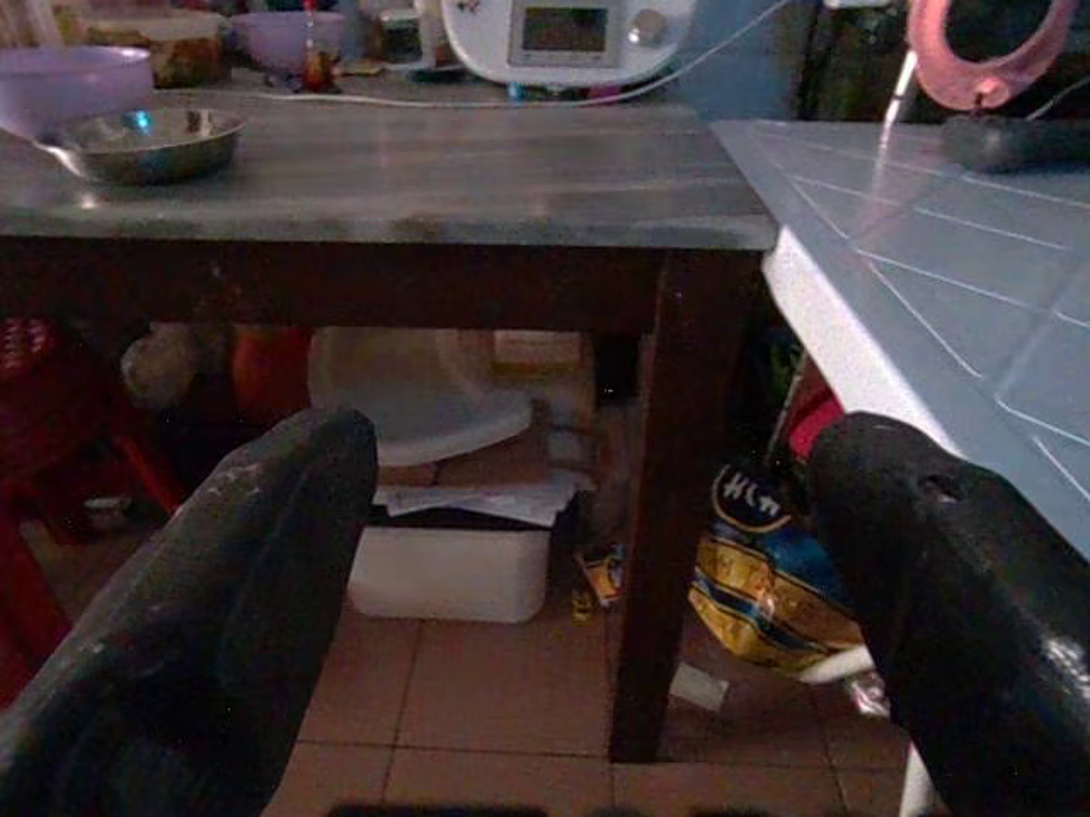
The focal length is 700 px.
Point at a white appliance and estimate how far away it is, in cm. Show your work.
Location: (554, 43)
Opposite edges: (452, 43), (682, 43)
Size in pixels = 682 - 452 = 230 px
Real size ~ 24.5 cm
Depth = focal length * real size / size in pixels = 700 * 24.5 / 230 = 74.6 cm
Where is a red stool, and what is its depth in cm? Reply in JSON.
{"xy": [62, 399], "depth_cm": 77.9}
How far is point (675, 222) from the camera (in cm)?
43.5
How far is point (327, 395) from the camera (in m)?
0.96
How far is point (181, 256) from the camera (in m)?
0.48
